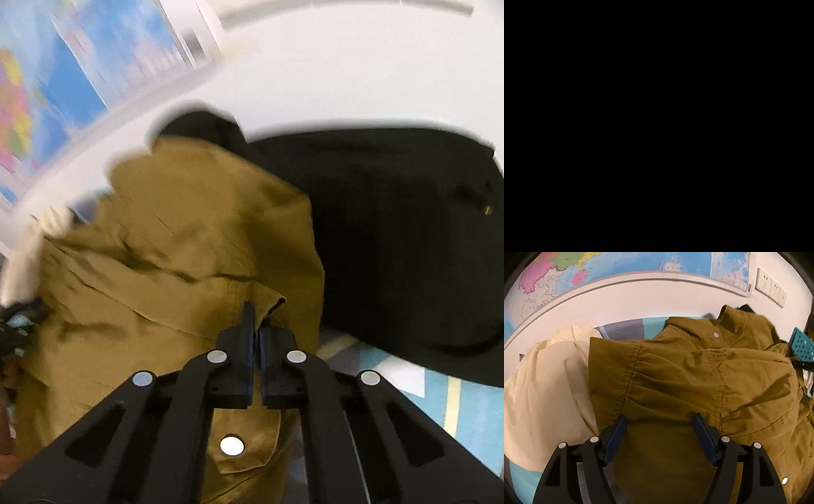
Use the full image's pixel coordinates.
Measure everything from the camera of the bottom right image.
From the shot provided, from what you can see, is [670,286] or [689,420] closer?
[689,420]

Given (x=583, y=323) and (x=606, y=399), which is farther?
(x=583, y=323)

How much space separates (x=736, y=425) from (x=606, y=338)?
29.4 centimetres

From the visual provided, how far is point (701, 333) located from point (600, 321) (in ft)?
0.724

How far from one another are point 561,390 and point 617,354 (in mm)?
80

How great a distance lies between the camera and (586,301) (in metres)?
0.172

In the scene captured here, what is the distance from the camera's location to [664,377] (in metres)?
0.129

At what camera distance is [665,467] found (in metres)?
0.103

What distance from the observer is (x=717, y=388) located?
0.134 m

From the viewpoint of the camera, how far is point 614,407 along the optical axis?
0.123 metres

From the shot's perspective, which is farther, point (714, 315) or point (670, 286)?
point (714, 315)

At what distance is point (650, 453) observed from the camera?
0.111 metres

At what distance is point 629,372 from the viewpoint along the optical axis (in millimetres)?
132

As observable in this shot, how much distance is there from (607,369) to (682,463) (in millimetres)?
134

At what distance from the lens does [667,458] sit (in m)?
0.109

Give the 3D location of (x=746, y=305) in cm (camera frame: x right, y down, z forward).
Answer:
(23.8, -21.6, 20.1)

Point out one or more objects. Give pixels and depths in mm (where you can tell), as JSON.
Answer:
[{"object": "silver snap", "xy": [716, 334], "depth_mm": 207}, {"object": "cream garment", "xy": [548, 384]}, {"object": "teal perforated basket", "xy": [803, 345]}, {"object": "olive-brown jacket", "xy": [697, 372], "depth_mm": 143}, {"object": "world map", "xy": [600, 269]}]

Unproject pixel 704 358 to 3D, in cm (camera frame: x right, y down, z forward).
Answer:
(6.2, -3.7, 15.3)
